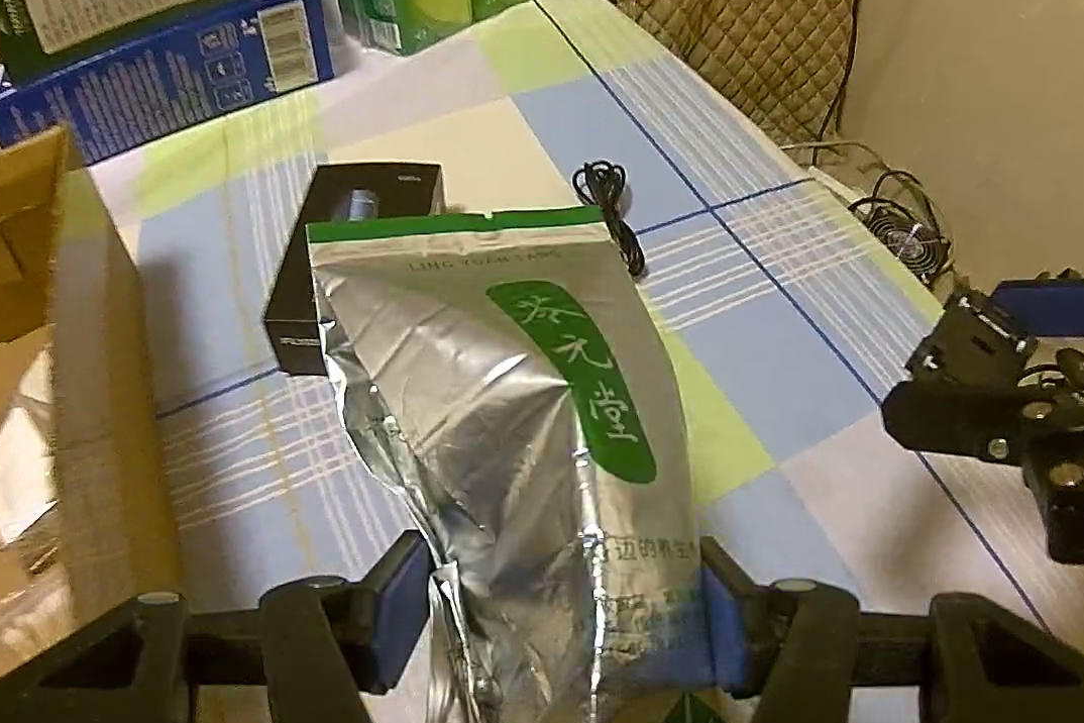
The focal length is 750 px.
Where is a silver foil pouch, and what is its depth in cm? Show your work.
Pixel: (501, 373)
Edge pixels: (409, 502), (684, 433)
Size in pixels = √((684 - 409)² + (502 - 433)²) = 284 px
Actual size ≈ 5.4 cm
Depth = focal length · actual size / size in pixels = 750 · 5.4 / 284 = 14.3 cm
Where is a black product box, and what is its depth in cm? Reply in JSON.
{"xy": [349, 191], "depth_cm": 41.4}
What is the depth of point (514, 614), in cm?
12.9
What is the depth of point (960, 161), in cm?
89.2
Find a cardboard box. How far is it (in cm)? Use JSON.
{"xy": [254, 49], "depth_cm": 50.6}
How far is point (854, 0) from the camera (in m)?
0.901
